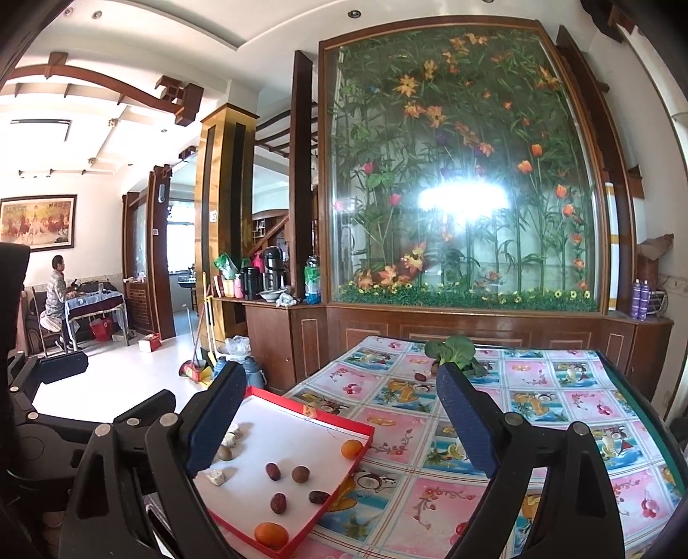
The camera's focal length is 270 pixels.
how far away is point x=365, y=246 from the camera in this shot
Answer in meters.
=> 1.61 metres
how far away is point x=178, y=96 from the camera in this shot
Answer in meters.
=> 1.49 metres
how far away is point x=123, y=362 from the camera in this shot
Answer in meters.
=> 2.11 metres
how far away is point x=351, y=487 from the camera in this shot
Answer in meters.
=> 0.27 metres
